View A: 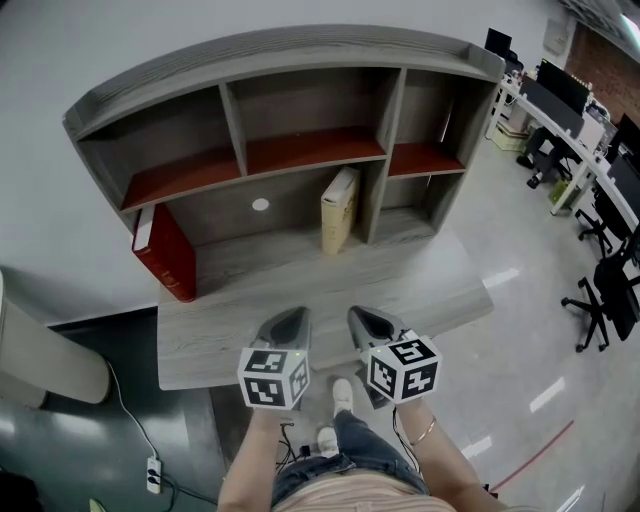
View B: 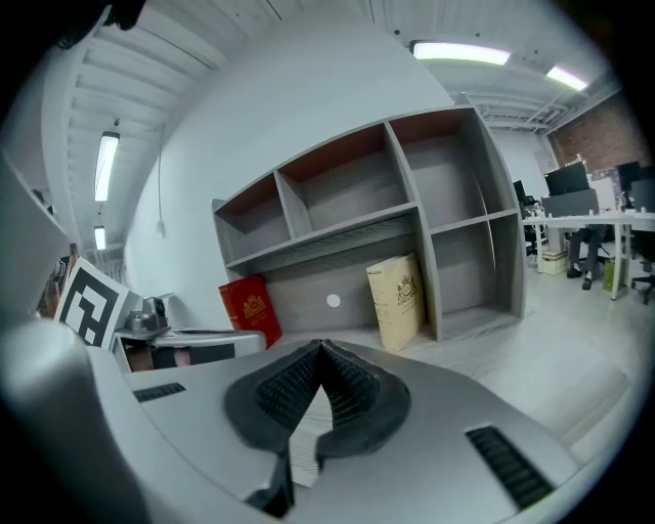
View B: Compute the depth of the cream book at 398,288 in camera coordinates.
~34.4 cm.
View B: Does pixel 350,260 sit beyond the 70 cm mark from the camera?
No.
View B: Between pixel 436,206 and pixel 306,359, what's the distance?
~48.2 cm.
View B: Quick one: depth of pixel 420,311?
~38.4 cm.
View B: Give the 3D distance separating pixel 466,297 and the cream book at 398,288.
~26.4 cm.
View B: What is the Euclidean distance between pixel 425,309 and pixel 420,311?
~2.9 cm.
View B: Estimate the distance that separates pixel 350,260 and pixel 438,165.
~39.4 cm.
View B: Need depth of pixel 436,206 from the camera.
~37.0 cm.
